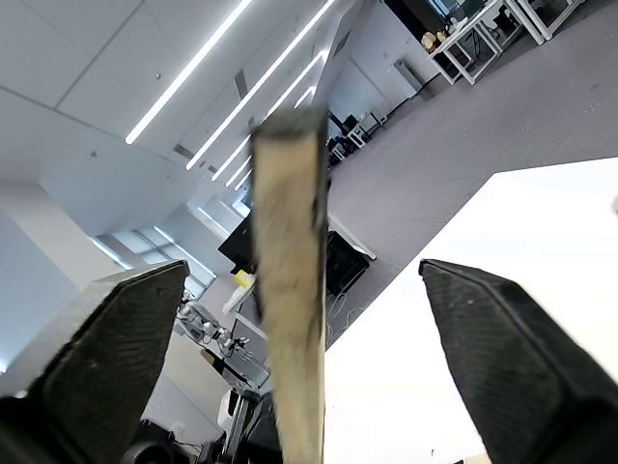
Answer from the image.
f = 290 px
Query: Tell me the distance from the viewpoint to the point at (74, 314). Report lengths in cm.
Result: 6
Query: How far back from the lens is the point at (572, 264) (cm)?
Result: 36
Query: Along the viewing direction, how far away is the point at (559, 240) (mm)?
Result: 395
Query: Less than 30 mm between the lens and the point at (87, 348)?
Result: no
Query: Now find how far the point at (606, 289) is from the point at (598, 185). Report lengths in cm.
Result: 19
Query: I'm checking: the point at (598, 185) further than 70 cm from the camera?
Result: no
